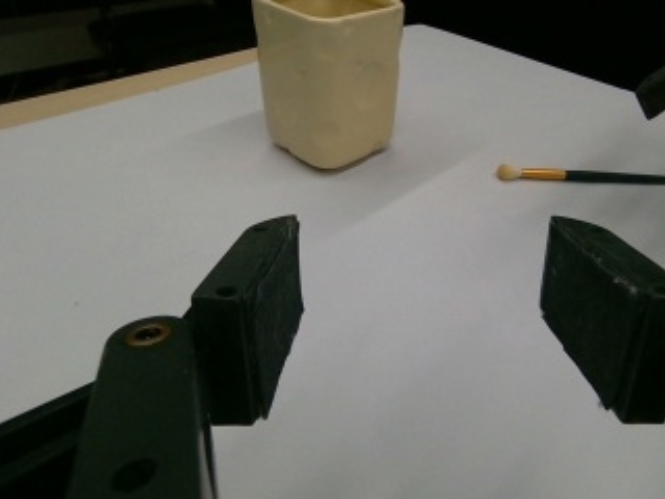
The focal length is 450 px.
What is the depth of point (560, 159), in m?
0.381
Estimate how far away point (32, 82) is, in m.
1.553
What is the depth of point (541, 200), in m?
0.333
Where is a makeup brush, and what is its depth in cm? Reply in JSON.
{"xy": [508, 171], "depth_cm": 34.7}
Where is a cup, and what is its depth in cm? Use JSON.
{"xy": [329, 40], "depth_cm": 27.3}
